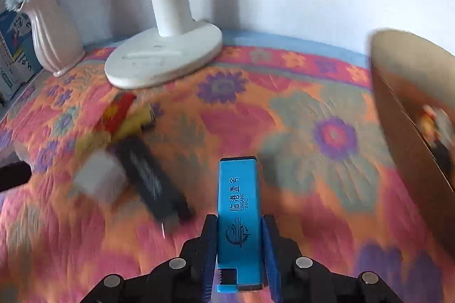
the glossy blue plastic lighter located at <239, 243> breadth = 2.2 centimetres.
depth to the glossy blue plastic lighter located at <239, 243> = 10.7 centimetres.
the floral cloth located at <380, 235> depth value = 11.3 centimetres.
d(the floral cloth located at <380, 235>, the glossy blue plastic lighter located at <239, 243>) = 9.2 centimetres.
